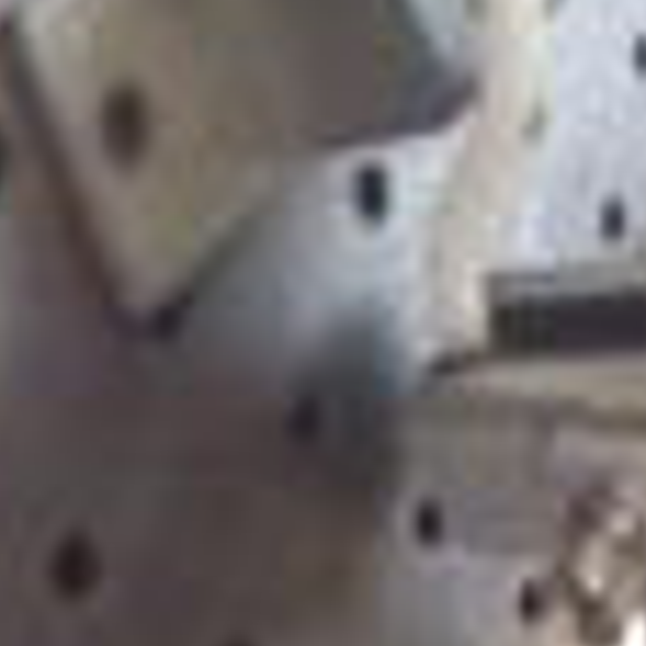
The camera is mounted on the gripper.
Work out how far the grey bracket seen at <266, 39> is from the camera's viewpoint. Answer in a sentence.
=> It's about 14.1 centimeters away.
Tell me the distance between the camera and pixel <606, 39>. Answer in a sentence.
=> It's 19.4 centimeters away.
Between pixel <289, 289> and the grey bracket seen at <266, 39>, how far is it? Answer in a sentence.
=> I'd say 2.4 centimeters.
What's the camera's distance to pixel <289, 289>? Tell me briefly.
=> 14.9 centimeters or so.
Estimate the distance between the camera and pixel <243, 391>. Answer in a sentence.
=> It's 14.4 centimeters away.
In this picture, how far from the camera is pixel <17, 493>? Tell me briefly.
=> Approximately 12.4 centimeters.
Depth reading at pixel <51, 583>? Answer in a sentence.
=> The depth is 13.4 centimeters.
